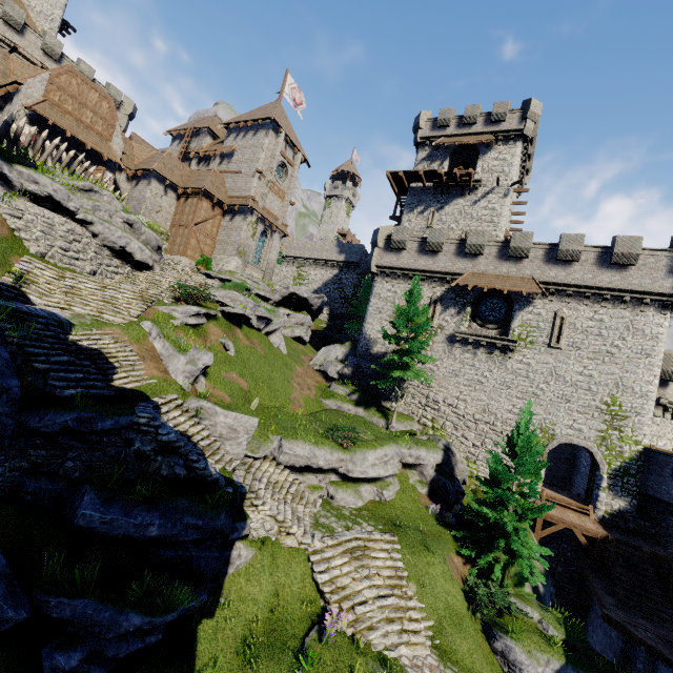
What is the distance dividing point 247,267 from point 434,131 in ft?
77.9

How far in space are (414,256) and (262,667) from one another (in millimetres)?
25627

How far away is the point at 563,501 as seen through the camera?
21.1 metres

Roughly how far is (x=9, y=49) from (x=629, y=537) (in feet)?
196

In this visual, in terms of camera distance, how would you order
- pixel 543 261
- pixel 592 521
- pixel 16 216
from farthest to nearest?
pixel 543 261, pixel 592 521, pixel 16 216

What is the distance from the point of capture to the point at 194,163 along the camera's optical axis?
3691cm

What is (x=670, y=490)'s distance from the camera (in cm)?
1861

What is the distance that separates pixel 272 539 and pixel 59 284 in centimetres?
1477

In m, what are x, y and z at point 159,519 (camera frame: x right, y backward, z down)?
(-4.99, -9.48, 5.17)

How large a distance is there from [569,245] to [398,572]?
2238 cm

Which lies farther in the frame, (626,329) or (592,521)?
(626,329)

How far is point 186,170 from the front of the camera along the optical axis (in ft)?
111

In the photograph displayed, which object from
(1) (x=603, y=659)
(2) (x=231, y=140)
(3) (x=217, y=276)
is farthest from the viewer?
(2) (x=231, y=140)

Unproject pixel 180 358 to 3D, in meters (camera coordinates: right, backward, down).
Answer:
(-7.03, -15.14, 0.97)

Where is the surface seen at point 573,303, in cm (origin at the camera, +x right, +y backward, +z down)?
(1603, -2275, -224)

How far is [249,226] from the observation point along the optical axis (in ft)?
108

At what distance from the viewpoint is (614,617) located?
548 inches

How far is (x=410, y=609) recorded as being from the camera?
40.1 ft

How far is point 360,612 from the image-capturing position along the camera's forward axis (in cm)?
1121

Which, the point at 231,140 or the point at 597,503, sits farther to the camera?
the point at 231,140

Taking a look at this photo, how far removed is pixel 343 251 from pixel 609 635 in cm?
4121

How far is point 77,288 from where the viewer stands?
1611cm
